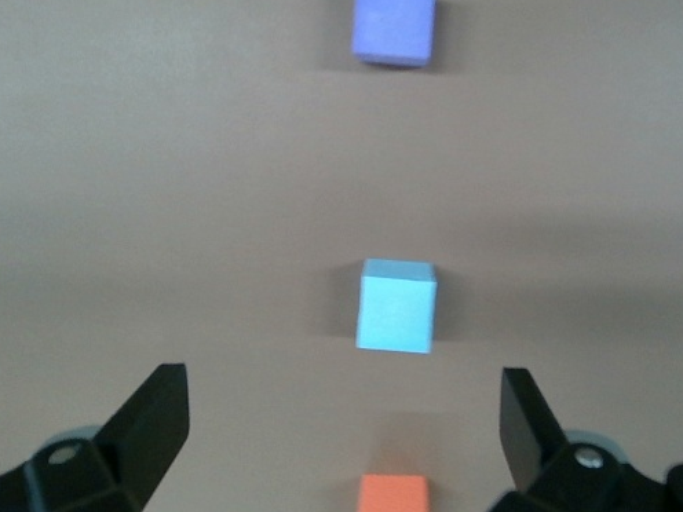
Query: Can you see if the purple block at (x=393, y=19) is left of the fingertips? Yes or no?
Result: No.
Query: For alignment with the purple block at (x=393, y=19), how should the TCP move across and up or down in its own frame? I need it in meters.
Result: Right by 0.020 meters, then up by 0.157 meters.
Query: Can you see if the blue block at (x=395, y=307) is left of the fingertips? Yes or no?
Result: No.
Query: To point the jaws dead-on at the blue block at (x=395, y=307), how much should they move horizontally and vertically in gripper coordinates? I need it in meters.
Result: Right by 0.022 meters, then down by 0.070 meters.
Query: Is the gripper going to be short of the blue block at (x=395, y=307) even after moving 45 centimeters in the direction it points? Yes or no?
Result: No.
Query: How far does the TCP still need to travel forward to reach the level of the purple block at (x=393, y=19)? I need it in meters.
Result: 0.266 meters.
